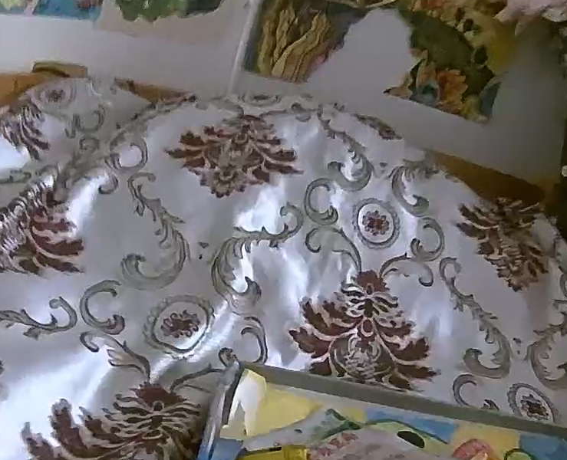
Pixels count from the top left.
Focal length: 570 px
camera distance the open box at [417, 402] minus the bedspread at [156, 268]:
-0.081 meters.
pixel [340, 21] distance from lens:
1.111 meters.
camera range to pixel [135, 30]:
1.089 meters.
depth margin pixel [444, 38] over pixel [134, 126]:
0.360 meters.
